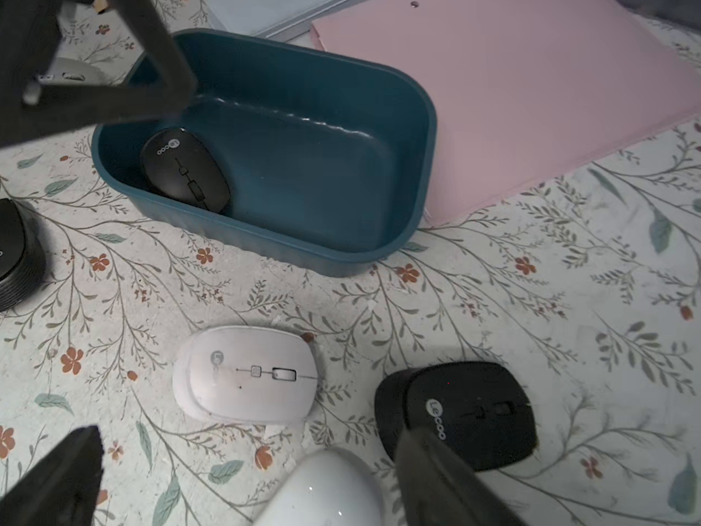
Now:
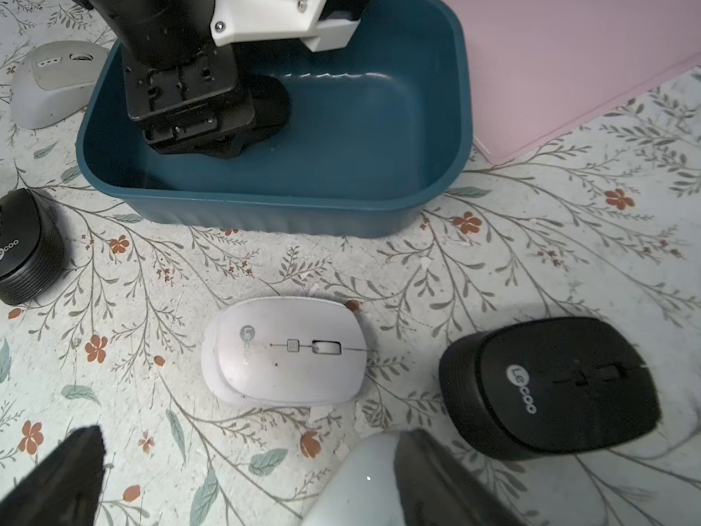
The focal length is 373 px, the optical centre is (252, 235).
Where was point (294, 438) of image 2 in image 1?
[250, 452]
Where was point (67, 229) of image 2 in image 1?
[48, 242]
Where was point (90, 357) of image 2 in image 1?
[66, 368]
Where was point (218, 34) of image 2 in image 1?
moved
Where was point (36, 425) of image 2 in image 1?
[8, 430]
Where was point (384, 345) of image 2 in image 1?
[332, 374]
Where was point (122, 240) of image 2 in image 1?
[102, 258]
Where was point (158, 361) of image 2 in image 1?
[131, 375]
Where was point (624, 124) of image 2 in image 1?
[534, 203]
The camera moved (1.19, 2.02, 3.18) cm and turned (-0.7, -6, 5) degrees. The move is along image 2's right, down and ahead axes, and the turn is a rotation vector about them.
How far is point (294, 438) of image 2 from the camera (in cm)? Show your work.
Same point in image 1: (250, 452)
Lens distortion: small, but non-square pixels can throw off triangulation
Depth ~ 21.6 cm
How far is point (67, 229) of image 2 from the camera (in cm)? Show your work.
Same point in image 1: (48, 242)
Lens distortion: small
With the camera's turn undone = (48, 242) rotated by (0.7, 6, -5) degrees = (97, 252)
Shift in x = 97 - 67 = 30 px
Pixels from centre = 97 - 252 = -155 px
Depth = (focal length * move right - pixels from centre * move ahead) / shift = (373 * 1.19 - (-155) * 3.18) / 30 = (443.87 - (-492.9)) / 30 = 936.77 / 30 = 31.2 cm
